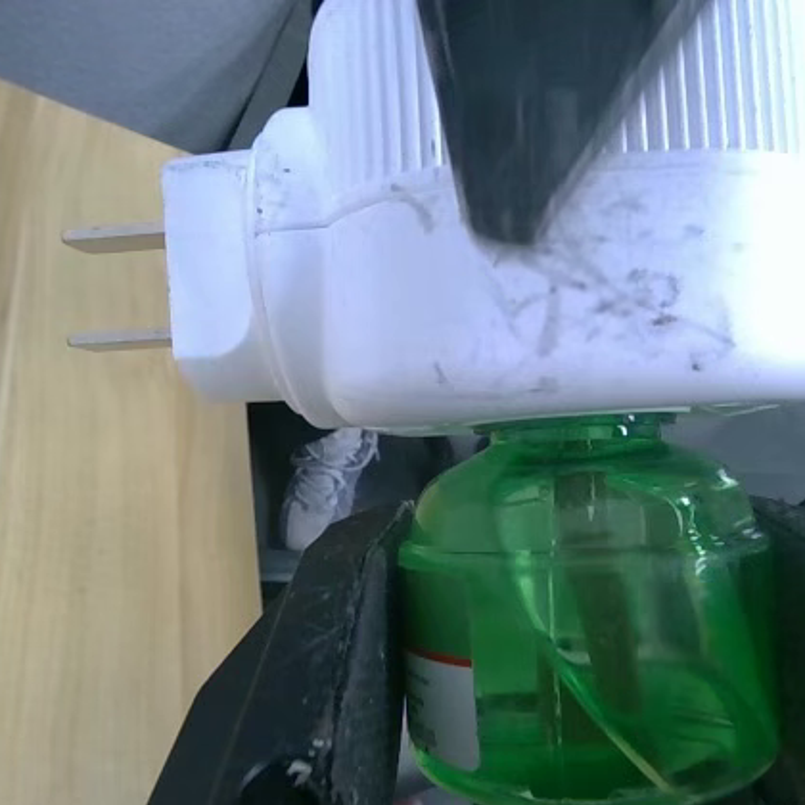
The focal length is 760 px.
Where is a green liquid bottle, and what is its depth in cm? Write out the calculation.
Pixel: (581, 616)
Opposite edges: (404, 627), (771, 611)
Size in the image = sqrt((771 - 404)^2 + (627 - 611)^2) = 367 px
Physical size: about 3.9 cm
Distance from the camera = focal length * physical size / size in the image = 760 * 3.9 / 367 = 8.1 cm
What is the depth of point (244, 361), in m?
0.08
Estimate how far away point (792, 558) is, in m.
0.08
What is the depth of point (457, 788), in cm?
7.9
